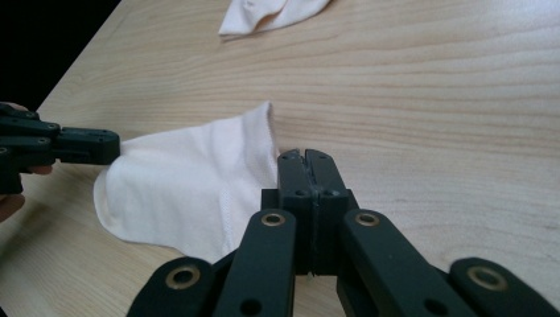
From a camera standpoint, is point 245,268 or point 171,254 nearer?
point 245,268

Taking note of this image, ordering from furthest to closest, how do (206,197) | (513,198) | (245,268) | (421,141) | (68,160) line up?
(68,160), (206,197), (421,141), (513,198), (245,268)

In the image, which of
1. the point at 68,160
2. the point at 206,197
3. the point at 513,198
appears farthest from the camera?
the point at 68,160

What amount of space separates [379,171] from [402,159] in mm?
11

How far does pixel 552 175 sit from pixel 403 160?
0.169ft

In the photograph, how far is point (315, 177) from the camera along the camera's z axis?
0.087 m

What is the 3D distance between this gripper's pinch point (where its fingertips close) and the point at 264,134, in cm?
4.3

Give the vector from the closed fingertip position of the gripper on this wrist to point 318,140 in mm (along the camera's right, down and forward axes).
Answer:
(13, -16, 49)

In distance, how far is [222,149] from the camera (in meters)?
0.167

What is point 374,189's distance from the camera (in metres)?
0.133

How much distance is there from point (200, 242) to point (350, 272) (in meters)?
0.106

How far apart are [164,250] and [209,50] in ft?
0.608

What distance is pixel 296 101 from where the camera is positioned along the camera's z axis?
18.4 centimetres

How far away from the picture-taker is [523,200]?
10.5cm

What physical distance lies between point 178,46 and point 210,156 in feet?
0.632

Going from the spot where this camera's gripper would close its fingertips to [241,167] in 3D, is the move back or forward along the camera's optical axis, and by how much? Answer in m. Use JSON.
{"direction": "forward", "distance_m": 0.040}

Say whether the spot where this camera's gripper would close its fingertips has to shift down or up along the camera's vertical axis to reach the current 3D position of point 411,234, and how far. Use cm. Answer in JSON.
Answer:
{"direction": "down", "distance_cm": 2.5}

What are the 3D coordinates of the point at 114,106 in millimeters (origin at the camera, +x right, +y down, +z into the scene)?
(-180, -56, 311)

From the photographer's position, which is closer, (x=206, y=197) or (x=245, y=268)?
(x=245, y=268)

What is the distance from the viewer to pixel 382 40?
0.175 metres

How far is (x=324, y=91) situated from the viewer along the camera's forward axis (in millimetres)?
177

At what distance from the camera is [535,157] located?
0.359ft

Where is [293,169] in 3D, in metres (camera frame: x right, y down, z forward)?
(0.005, 0.004, 0.093)

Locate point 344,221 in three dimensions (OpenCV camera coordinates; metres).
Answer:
(0.016, 0.016, 0.072)

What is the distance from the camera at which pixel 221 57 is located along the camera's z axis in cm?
25.5

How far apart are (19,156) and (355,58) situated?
0.753 ft

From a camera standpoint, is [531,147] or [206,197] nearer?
[531,147]
